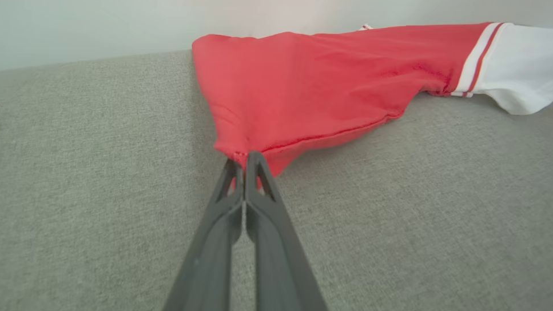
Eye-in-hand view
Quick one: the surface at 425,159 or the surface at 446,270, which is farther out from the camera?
surface at 425,159
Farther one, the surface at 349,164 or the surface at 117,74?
surface at 117,74
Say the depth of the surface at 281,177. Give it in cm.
17.8
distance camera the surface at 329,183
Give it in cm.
18.0
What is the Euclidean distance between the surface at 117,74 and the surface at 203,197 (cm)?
16.0
